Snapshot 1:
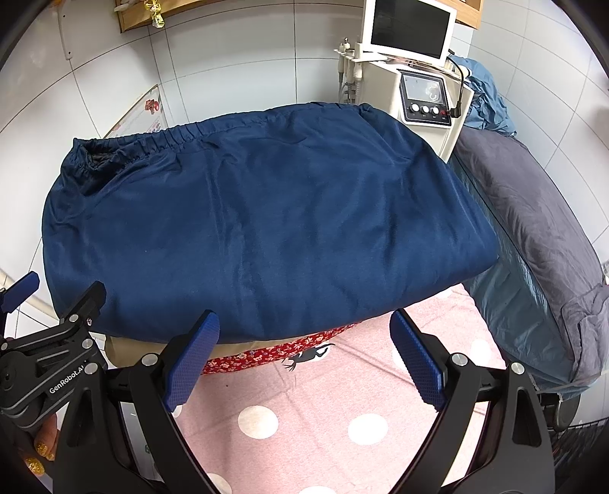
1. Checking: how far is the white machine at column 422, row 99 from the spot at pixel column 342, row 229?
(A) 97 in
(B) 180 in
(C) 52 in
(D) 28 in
D
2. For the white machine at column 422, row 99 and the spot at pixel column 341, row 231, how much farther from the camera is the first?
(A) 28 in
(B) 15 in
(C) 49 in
B
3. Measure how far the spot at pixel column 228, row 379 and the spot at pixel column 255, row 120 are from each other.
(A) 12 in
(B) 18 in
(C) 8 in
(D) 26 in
B
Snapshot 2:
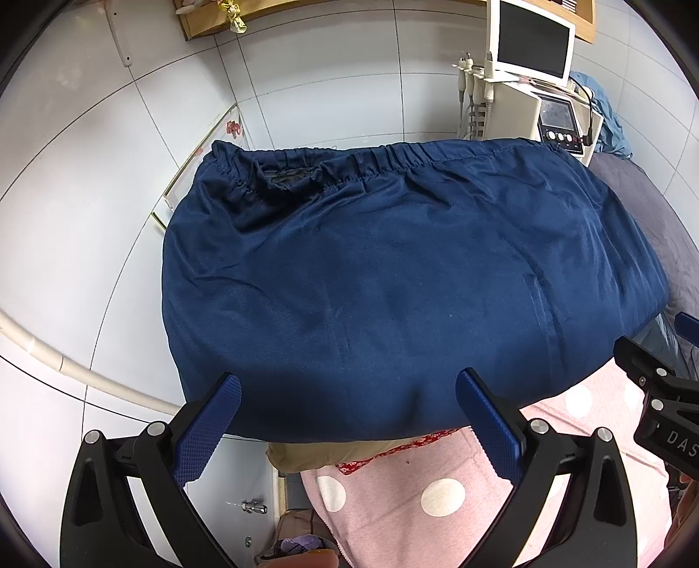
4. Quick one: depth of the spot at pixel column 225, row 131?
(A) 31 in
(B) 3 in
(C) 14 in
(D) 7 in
A
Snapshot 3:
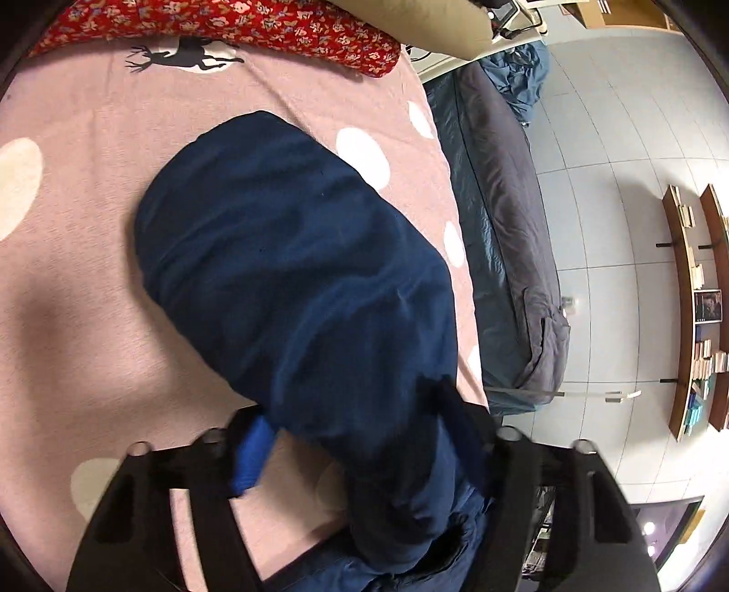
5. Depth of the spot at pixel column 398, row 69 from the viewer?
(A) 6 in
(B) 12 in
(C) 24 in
B
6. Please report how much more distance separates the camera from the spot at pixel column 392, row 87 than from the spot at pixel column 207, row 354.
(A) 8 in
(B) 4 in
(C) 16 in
A
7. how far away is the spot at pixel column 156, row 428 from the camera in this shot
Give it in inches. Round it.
5 in
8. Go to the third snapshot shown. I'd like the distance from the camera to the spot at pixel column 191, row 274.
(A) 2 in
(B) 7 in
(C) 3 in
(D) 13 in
C
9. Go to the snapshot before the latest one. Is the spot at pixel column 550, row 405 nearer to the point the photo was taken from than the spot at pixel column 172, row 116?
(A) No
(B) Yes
B
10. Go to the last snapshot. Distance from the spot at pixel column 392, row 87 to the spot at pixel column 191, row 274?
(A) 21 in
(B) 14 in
B
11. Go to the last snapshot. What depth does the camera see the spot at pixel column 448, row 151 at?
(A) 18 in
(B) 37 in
B
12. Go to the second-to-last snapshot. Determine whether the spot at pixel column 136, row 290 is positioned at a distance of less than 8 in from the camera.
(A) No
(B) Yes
A
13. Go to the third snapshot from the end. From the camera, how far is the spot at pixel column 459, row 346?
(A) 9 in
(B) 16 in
B
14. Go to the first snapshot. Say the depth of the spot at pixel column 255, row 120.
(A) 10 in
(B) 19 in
A
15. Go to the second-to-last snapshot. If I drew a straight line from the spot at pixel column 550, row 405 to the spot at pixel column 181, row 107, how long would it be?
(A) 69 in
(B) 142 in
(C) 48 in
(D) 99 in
C
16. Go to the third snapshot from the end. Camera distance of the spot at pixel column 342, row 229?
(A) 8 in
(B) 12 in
A
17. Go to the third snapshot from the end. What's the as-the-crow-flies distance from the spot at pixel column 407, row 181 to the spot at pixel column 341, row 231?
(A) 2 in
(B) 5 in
B
